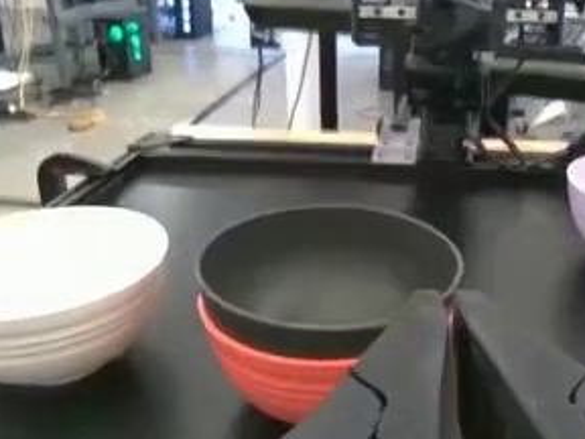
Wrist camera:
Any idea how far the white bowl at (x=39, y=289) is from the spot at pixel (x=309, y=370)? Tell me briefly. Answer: Looks like 10 inches.
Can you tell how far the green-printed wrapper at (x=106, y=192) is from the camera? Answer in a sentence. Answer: I don't see the green-printed wrapper anywhere in the frame.
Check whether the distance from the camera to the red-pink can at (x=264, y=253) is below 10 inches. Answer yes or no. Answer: No red-pink can in view, so I can't say.
